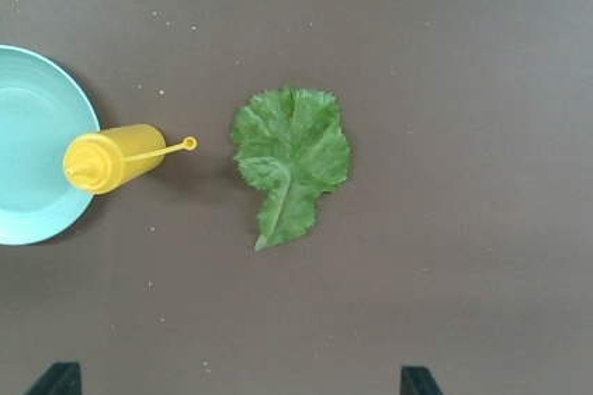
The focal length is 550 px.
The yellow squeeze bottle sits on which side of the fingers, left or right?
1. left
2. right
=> 1.
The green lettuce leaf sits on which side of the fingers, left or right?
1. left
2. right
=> 2.
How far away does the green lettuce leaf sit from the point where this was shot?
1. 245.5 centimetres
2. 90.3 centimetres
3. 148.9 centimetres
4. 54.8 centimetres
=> 4.
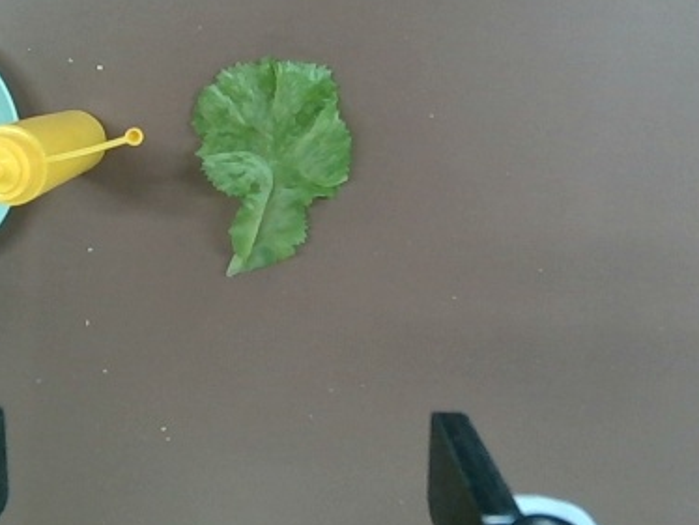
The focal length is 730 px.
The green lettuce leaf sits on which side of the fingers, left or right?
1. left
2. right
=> 2.
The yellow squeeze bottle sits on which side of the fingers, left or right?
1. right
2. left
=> 2.
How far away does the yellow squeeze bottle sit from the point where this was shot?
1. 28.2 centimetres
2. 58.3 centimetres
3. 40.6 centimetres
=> 3.
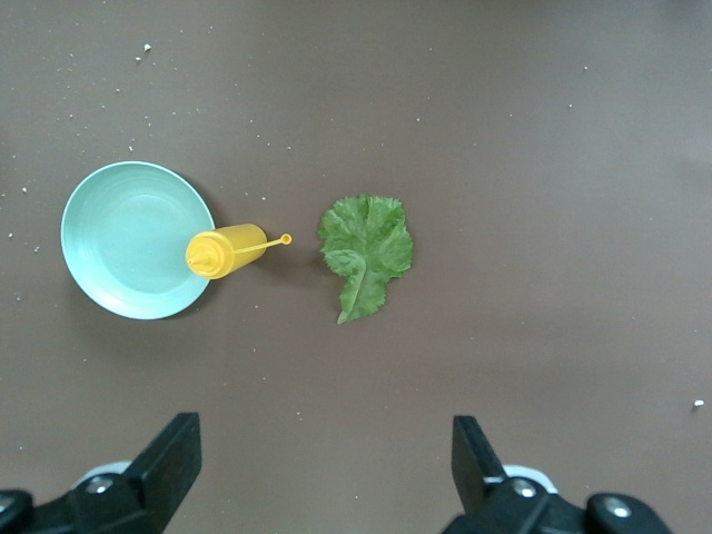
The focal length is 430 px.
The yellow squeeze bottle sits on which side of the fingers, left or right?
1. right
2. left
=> 2.
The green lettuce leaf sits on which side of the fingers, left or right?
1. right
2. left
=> 1.
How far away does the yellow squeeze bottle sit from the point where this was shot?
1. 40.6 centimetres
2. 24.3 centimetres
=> 1.
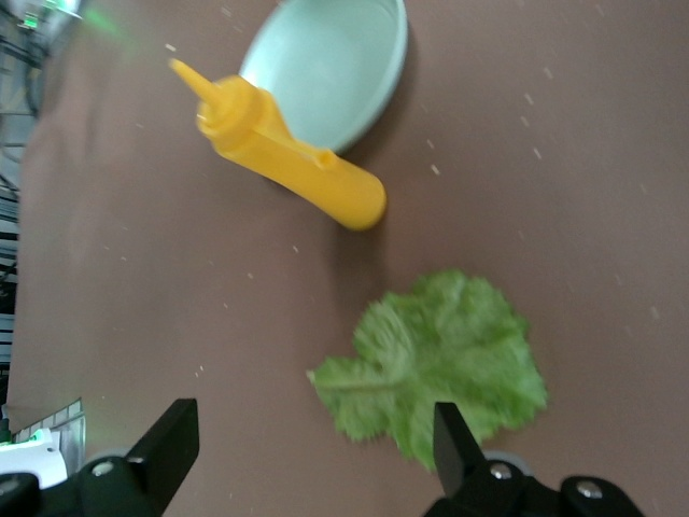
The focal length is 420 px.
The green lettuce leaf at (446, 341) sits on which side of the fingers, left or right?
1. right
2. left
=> 1.
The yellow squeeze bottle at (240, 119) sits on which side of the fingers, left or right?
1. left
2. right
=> 1.
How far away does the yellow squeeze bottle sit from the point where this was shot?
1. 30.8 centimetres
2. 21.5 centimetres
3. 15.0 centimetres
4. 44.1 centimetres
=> 2.
